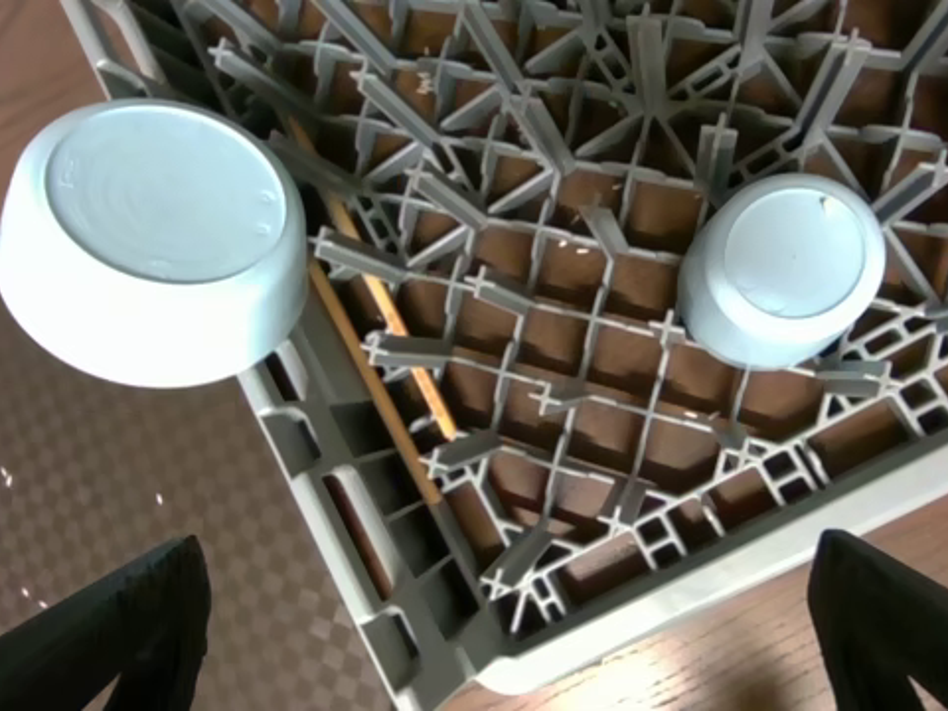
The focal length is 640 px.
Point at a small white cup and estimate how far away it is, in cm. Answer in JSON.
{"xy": [781, 277], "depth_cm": 21.1}
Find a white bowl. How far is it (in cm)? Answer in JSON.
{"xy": [149, 245], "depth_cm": 22.7}
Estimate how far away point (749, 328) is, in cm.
21.8
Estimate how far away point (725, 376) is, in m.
0.314
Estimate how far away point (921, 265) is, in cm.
28.7
